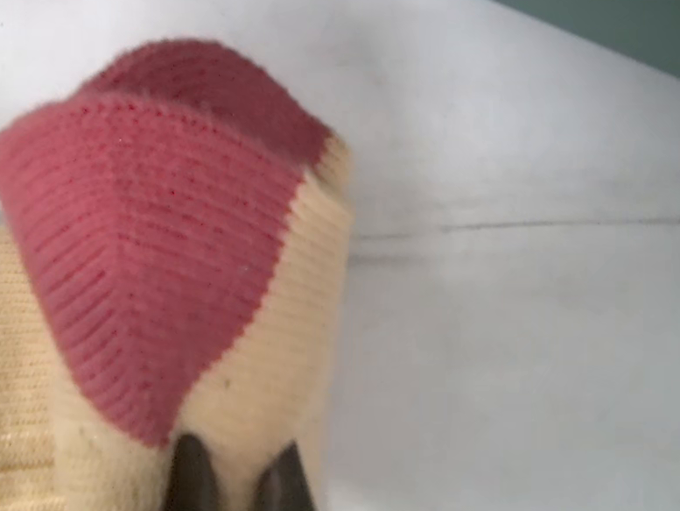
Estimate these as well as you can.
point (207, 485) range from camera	9 centimetres.
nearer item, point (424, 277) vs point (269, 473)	Point (269, 473).
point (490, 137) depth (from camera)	12 centimetres.
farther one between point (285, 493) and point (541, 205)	Point (541, 205).
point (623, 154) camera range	12 centimetres.
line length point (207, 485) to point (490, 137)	8 centimetres.
